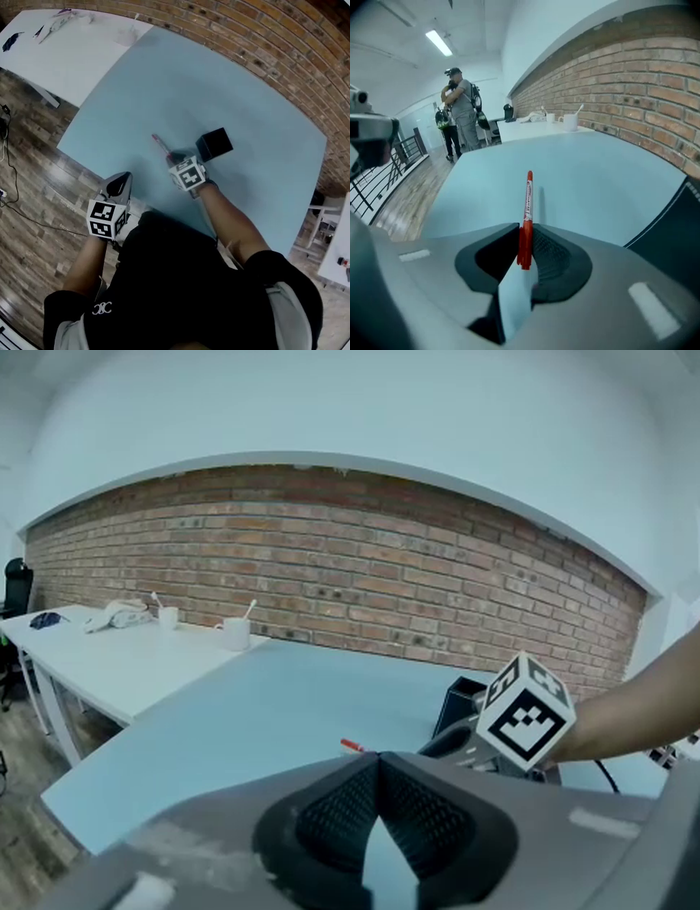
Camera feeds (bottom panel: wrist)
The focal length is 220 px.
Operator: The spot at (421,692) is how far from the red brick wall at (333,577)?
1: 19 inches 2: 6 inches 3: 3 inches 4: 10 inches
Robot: 1
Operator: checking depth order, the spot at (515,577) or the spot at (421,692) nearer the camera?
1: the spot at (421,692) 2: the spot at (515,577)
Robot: 1
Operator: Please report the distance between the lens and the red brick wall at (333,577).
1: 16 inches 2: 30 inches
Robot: 2
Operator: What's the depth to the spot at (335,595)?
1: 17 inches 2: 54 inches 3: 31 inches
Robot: 3
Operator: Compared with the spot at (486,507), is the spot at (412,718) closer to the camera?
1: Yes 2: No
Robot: 1
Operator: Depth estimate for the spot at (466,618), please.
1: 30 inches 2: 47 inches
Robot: 1
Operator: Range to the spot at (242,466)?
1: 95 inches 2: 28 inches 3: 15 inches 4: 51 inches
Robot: 2
